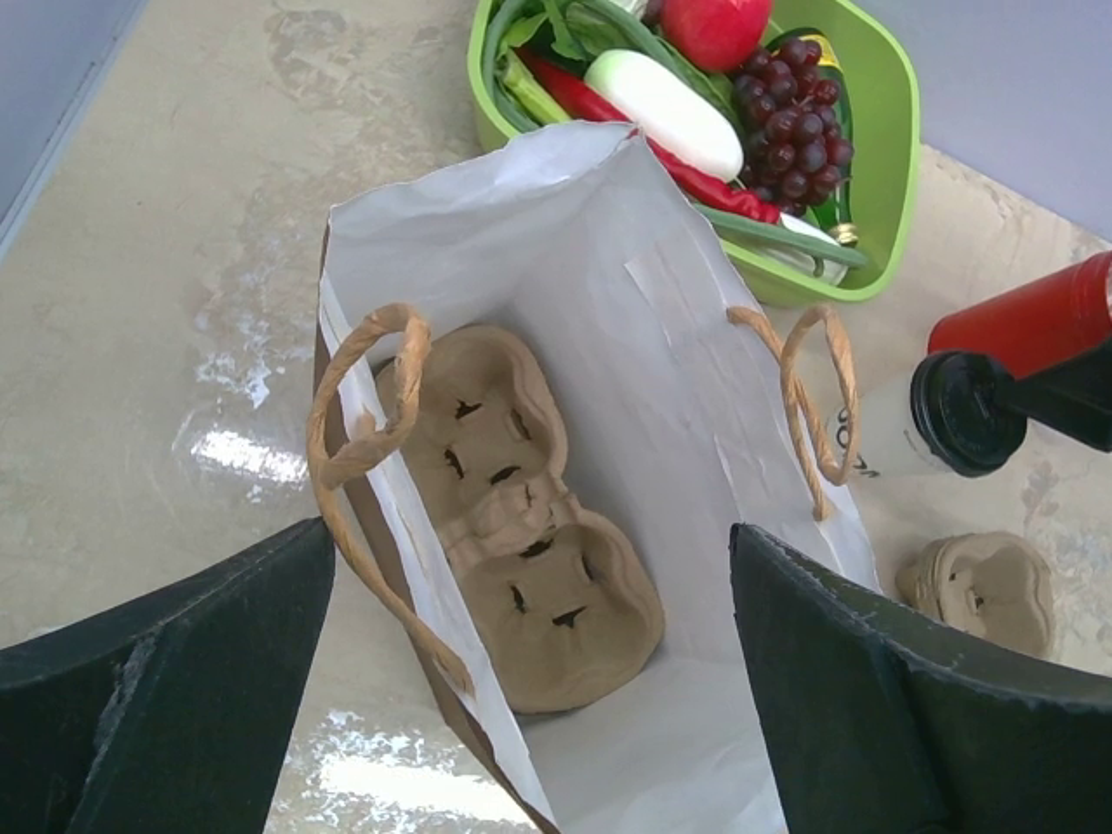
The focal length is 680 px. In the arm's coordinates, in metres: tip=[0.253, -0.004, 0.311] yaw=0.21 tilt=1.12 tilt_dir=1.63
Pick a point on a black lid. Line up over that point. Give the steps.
Black lid: pixel (970, 433)
Where the gripper would land: (399, 576)
Error right in the picture ≈ 0.346 m
Error up in the picture ≈ 0.091 m
Picture right, in the arm's axes = (cos(yaw), sin(yaw)) = (cos(0.21), sin(0.21)) = (0.978, 0.208)
Picture up, in the arm's axes = (-sin(yaw), cos(yaw)) = (-0.208, 0.978)
Move = error right · picture right + error up · picture up = 0.346 · (0.978, 0.208) + 0.091 · (-0.208, 0.978) = (0.319, 0.161) m
New position = tip + move = (0.253, -0.004) + (0.319, 0.161) = (0.572, 0.157) m
Length of the move = √(0.319² + 0.161²) = 0.357 m
Already lined up (within 0.02 m)? 0.357 ≥ 0.02, so no
